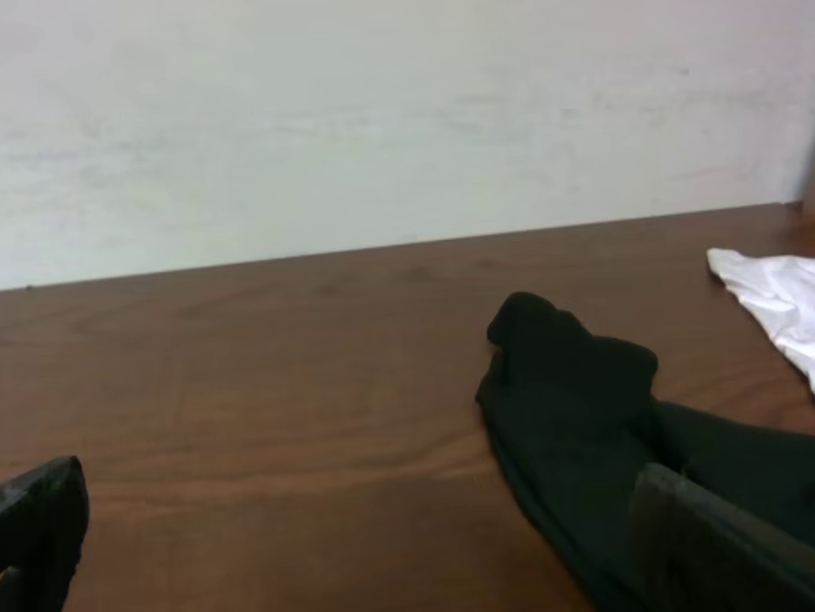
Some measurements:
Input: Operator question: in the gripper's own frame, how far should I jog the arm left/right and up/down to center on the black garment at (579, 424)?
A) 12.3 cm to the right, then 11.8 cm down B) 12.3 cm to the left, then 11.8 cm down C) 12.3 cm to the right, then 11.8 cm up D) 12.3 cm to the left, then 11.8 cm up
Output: A)
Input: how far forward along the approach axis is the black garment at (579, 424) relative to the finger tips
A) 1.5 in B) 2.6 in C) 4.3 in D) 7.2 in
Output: D)
